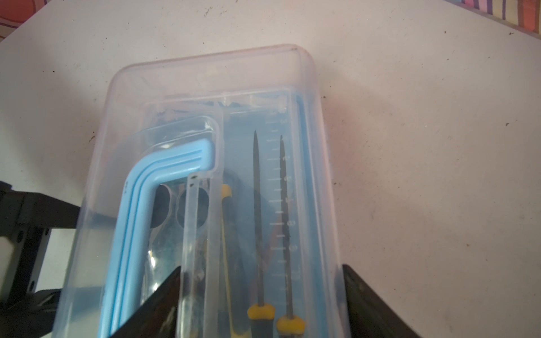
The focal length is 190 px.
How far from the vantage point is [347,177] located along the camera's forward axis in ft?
0.705

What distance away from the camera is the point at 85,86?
30.4 cm

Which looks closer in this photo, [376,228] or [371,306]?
[371,306]

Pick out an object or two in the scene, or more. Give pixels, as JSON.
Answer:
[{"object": "files", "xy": [258, 222]}]

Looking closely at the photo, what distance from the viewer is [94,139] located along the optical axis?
27.2 cm

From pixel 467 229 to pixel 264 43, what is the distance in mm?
322

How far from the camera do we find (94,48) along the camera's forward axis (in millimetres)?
327

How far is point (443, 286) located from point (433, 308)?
2.2 centimetres

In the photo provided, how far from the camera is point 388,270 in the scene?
0.185 m

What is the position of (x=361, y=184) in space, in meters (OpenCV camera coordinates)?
(0.113, 0.016, 0.211)

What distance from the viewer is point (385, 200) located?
20.3cm

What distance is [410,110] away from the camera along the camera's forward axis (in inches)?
9.00

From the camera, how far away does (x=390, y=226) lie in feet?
0.642

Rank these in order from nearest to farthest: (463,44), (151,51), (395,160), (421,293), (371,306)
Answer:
(371,306)
(421,293)
(395,160)
(463,44)
(151,51)

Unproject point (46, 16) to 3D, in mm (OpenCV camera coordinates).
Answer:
(-420, -281, 370)

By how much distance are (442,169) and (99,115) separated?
45.2cm

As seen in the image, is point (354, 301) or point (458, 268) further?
point (458, 268)

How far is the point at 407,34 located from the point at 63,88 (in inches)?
20.86
